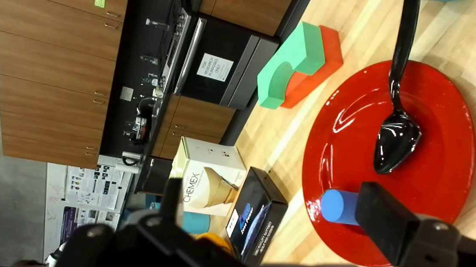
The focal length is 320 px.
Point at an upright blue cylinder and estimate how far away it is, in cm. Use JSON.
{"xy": [338, 207], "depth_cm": 37.5}
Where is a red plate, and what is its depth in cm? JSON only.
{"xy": [444, 150], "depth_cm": 33.6}
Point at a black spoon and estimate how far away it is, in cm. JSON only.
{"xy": [397, 140], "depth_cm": 37.0}
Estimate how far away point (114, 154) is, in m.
4.086
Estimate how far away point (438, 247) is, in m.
0.097
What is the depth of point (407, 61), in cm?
37.8
